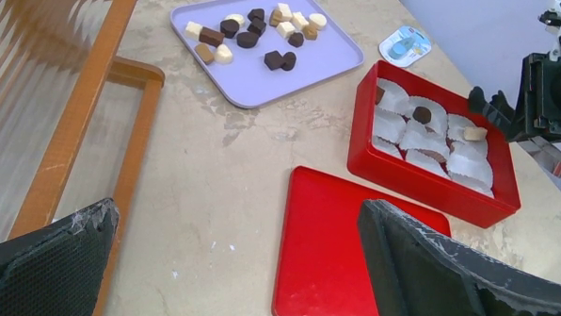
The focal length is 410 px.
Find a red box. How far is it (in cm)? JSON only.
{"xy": [387, 171], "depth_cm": 56.0}
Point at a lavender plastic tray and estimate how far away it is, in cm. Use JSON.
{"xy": [251, 86], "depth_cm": 61.9}
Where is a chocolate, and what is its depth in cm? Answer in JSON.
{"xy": [246, 39], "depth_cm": 66.0}
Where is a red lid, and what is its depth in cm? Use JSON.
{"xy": [324, 300], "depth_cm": 46.0}
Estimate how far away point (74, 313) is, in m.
0.112
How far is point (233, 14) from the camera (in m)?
0.691
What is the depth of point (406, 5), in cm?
98.5
